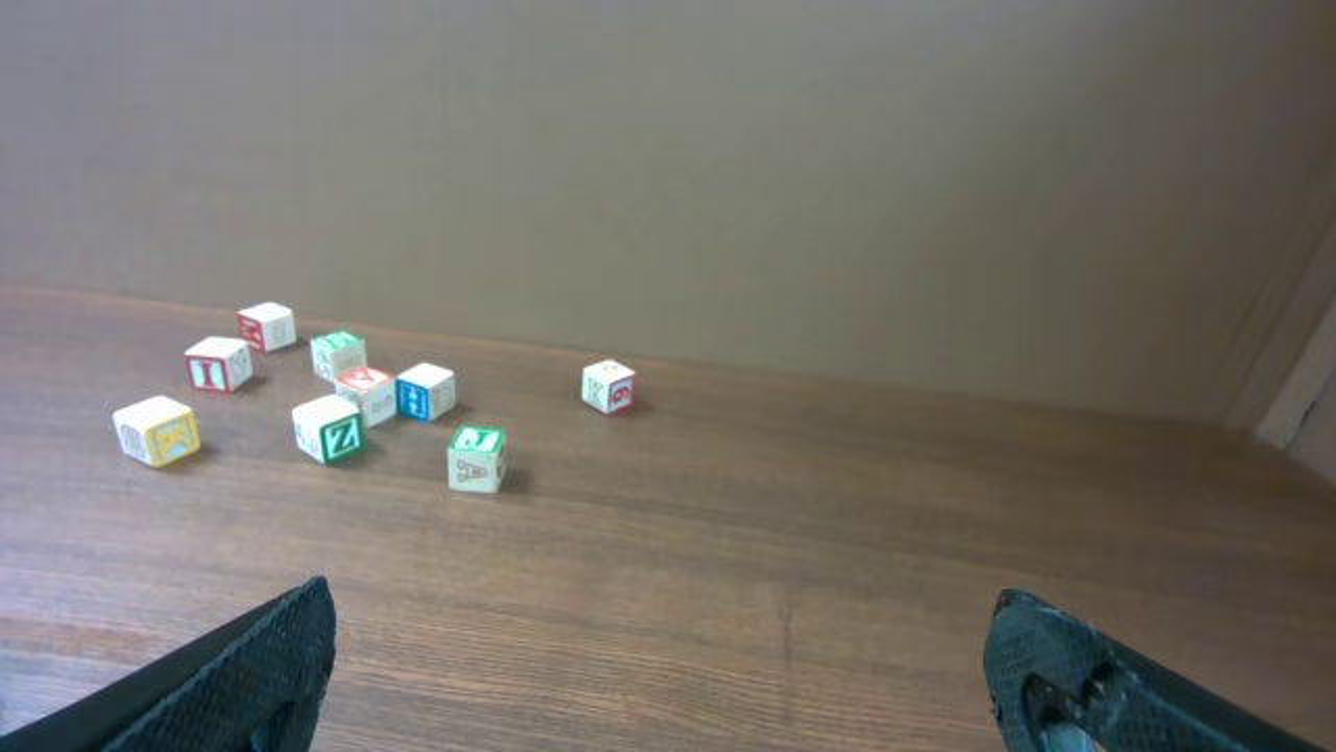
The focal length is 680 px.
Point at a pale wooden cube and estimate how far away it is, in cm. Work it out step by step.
Position in the image: (220, 368)
Edge pixels: (218, 337), (218, 391)
Size in the image = 391 − 337 = 54 px
Physical size ≈ 4.1 cm
Depth = focal length × physical size / size in the image = 680 × 4.1 / 54 = 51.6 cm
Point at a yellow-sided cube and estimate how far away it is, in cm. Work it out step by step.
Position in the image: (155, 425)
Edge pixels: (147, 399), (168, 462)
Size in the image = √((168 − 147)² + (462 − 399)²) = 66 px
Physical size ≈ 4.3 cm
Depth = focal length × physical size / size in the image = 680 × 4.3 / 66 = 44.3 cm
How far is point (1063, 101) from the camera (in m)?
0.54
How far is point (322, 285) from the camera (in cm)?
63.7
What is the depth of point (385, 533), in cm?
38.1
